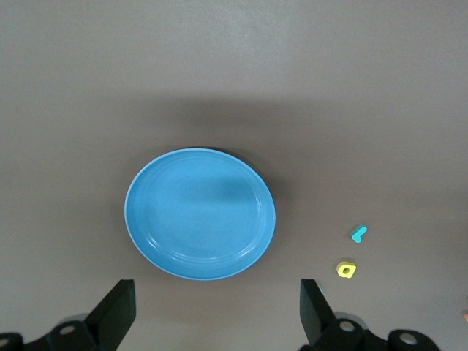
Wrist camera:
What's the camera depth reading for the blue plate?
Answer: 396 mm.
Edge to edge, how wide is the blue plate?
Answer: 196 mm.
